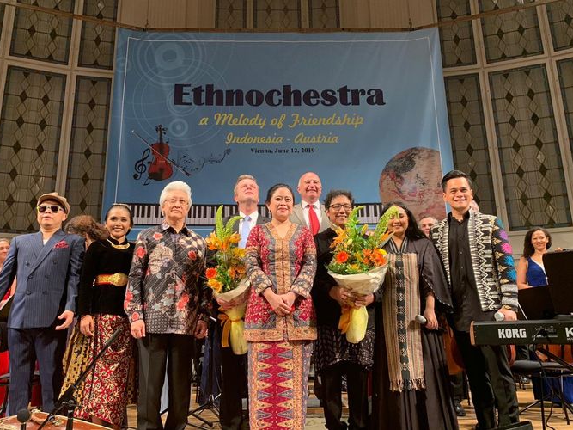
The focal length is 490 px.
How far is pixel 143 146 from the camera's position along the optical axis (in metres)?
5.66

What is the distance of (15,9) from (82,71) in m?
1.48

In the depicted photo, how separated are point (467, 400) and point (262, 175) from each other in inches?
125

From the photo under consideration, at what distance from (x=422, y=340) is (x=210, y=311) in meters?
1.18

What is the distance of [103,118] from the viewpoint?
826 cm

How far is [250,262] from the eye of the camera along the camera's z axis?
8.30 ft

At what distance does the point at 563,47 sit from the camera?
26.7 feet

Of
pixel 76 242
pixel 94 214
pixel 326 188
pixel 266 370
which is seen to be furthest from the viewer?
pixel 94 214

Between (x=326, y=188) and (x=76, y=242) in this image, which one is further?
(x=326, y=188)

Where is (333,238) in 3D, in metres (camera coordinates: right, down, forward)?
(0.27, 0.13, 2.80)

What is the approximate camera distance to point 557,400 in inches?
163

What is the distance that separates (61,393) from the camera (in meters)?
2.84

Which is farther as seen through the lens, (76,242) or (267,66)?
(267,66)

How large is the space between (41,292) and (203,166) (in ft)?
10.3

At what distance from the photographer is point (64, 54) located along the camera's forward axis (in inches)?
326

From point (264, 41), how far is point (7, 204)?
4.80 m

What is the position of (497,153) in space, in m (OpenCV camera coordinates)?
(3.52, -1.02, 8.20)

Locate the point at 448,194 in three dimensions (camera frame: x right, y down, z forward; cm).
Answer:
(95, -12, 287)

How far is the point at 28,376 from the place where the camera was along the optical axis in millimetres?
2716

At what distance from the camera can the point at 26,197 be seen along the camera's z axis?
25.5ft

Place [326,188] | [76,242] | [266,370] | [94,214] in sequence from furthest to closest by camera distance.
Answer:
[94,214], [326,188], [76,242], [266,370]

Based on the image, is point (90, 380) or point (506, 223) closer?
point (90, 380)

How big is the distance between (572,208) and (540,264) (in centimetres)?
392
